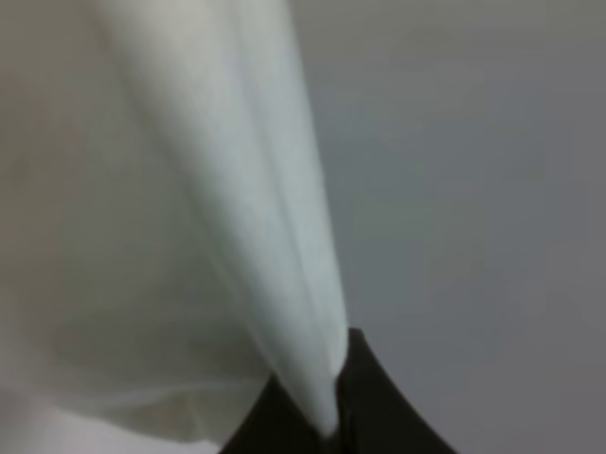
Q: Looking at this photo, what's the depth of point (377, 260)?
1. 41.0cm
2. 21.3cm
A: 1
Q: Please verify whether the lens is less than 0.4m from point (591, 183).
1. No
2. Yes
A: 2
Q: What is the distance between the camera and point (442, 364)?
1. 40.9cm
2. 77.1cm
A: 1
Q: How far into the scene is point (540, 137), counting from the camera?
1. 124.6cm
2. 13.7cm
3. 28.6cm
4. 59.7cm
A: 3
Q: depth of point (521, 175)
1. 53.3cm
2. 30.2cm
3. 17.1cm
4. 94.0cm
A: 2
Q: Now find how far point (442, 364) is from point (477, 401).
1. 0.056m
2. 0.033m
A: 2
